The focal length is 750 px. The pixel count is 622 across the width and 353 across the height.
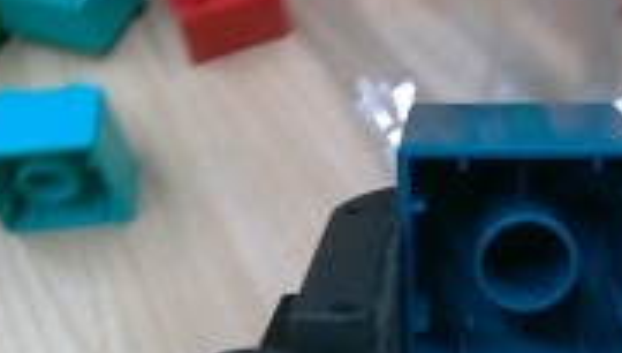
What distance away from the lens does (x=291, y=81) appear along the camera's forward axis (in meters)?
0.23

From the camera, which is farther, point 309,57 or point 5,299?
point 309,57

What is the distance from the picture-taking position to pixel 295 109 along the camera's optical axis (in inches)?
8.86

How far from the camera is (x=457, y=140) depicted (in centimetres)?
9.0

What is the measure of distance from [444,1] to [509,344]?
6.70 inches

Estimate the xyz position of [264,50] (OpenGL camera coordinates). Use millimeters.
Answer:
(-13, 39, -241)

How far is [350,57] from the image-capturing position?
9.25 inches

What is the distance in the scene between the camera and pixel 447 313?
4.05 inches

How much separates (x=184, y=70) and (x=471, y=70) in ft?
0.28

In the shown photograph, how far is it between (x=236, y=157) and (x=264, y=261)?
0.114 ft

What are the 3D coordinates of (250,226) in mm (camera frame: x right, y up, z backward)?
(-15, -13, -202)

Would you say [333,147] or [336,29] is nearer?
[333,147]

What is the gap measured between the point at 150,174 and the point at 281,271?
1.92 inches

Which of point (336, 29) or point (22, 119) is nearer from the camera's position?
point (22, 119)

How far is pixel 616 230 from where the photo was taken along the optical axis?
0.305ft

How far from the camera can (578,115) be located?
0.335 feet

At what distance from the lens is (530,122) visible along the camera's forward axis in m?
0.10

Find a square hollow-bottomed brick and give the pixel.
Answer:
[526,261]
